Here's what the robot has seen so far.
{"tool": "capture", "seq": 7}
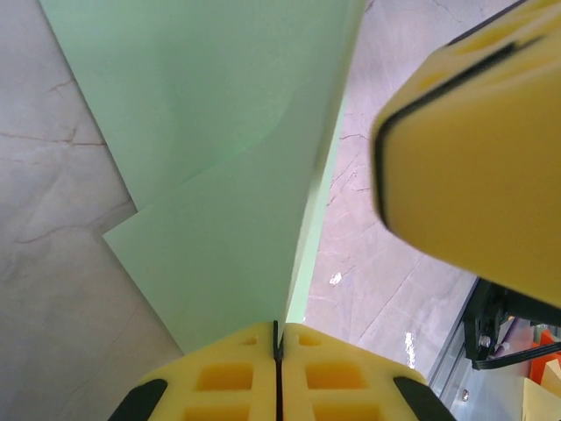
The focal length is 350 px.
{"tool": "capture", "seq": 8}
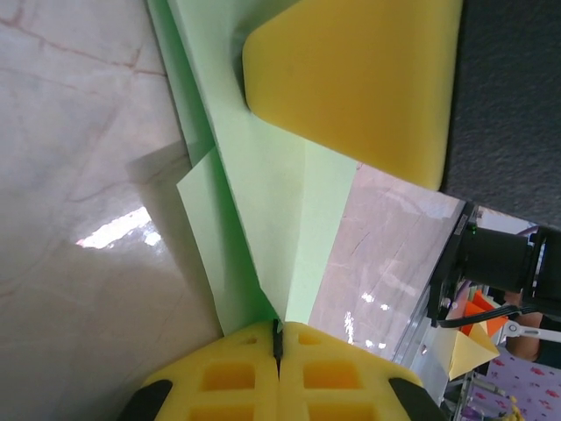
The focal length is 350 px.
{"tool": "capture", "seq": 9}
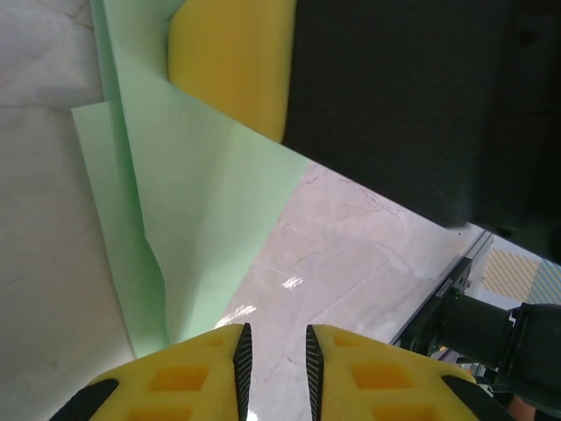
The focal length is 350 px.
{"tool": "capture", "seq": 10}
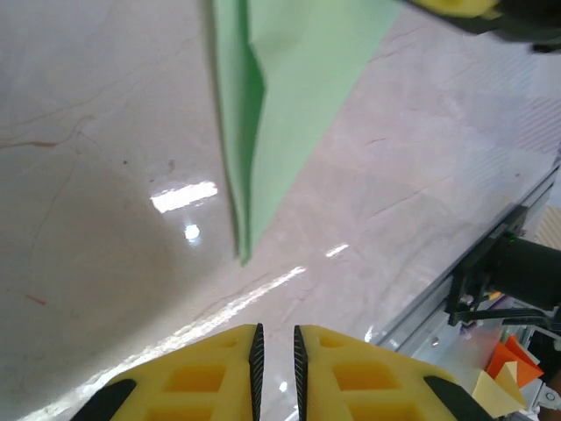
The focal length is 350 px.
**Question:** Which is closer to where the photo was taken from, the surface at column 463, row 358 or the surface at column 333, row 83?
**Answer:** surface at column 333, row 83

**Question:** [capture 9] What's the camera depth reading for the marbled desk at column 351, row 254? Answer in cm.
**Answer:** 18.6

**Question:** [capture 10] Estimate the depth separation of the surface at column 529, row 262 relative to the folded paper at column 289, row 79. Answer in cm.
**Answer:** 22.6

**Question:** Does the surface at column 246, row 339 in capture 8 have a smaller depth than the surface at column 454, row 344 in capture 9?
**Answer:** Yes.

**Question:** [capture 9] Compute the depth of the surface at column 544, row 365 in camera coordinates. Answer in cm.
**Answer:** 29.4

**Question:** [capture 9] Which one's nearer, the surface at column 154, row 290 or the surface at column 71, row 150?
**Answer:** surface at column 71, row 150

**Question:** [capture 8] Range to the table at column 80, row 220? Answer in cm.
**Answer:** 5.0

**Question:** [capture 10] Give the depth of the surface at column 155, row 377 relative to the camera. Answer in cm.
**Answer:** 6.3

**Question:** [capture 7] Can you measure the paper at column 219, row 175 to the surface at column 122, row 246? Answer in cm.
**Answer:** 2.9

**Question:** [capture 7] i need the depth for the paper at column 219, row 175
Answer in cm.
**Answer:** 8.8

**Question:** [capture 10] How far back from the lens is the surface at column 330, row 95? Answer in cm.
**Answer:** 12.2

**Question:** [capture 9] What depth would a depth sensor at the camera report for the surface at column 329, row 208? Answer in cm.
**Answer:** 15.5

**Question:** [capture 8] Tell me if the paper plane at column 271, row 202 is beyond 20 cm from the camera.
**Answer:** No.

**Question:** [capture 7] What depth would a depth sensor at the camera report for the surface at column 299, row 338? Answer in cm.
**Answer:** 7.9

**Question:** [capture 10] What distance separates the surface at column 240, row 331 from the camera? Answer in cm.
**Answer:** 8.2

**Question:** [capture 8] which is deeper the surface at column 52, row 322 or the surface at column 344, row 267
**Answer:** surface at column 344, row 267

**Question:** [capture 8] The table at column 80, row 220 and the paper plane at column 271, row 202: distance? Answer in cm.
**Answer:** 4.2

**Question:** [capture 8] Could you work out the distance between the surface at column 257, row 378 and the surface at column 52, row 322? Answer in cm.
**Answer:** 3.5

